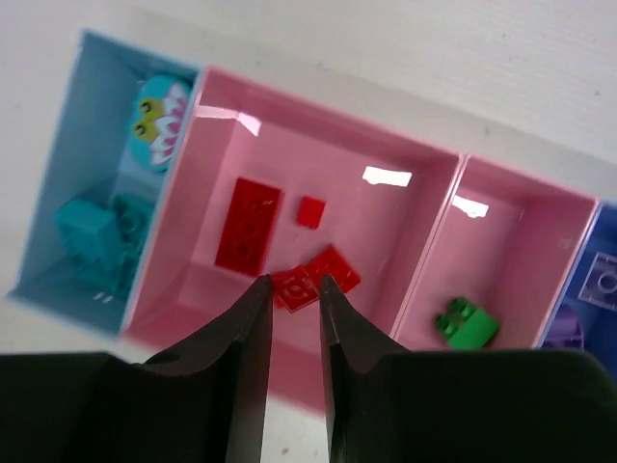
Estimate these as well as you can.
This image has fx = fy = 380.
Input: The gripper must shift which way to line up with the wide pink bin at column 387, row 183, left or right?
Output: right
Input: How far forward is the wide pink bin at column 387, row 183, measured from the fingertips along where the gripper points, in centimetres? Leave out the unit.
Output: 12.1
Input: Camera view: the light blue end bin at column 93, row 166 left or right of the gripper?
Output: left
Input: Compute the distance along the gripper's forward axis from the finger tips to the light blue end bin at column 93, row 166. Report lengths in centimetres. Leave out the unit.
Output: 12.0
